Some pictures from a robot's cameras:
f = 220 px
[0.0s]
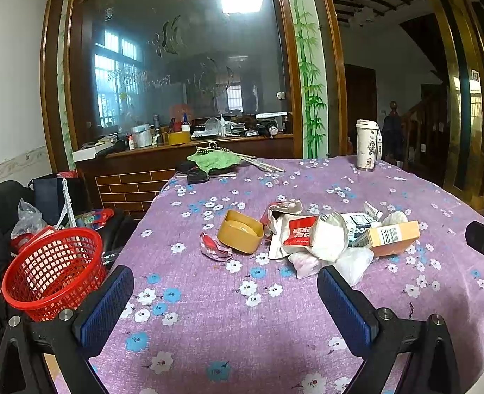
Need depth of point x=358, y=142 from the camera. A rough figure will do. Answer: 72 cm.
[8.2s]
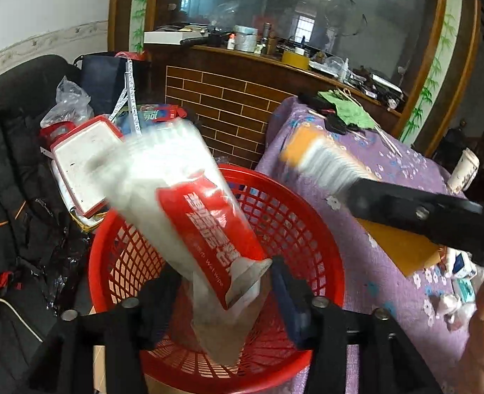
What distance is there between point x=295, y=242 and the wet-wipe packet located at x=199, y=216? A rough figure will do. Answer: 15 cm.
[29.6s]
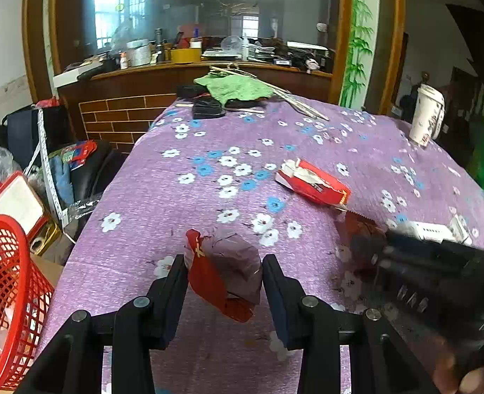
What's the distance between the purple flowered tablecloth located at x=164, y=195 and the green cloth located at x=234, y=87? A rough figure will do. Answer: 32 cm.
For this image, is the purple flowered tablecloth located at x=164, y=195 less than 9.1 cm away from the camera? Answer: Nope.
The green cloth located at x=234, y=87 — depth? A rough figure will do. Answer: 43 cm.
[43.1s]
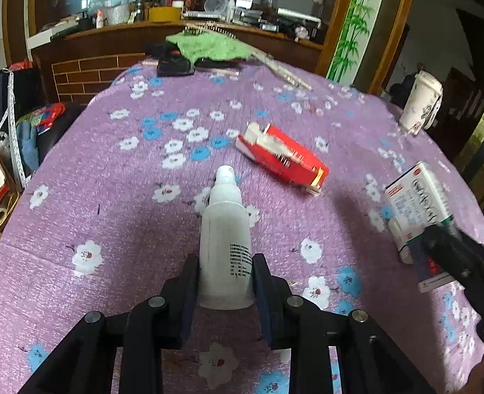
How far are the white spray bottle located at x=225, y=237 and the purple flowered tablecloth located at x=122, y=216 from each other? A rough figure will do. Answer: 8 cm.
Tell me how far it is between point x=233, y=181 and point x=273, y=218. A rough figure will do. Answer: 4 cm.
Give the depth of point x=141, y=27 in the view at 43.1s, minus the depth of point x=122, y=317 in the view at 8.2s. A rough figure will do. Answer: 42 cm.
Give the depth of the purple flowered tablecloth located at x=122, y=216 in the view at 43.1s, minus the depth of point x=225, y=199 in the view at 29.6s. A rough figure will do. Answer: -9 cm.
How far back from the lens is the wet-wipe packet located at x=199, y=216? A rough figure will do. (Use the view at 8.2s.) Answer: 10 cm.
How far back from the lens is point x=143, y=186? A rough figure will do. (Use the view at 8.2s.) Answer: 8 cm.
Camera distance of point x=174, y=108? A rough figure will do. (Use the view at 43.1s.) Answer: 25 cm.
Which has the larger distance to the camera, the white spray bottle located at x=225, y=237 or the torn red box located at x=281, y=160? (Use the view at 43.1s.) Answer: The torn red box.
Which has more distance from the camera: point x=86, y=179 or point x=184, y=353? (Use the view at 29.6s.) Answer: Point x=86, y=179.
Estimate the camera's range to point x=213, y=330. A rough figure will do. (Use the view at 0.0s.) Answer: 20 cm.
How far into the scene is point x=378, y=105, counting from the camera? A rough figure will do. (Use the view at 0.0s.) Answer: 392 cm.
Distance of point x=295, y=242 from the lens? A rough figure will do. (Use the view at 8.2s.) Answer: 22 cm.
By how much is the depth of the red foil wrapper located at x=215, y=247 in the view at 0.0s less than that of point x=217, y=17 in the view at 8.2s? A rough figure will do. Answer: 47 cm.
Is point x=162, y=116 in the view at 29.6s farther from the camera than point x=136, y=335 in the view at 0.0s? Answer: Yep.
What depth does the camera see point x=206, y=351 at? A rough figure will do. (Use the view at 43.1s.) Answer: 10 cm.
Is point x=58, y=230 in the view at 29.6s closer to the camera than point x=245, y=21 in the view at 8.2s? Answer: Yep.
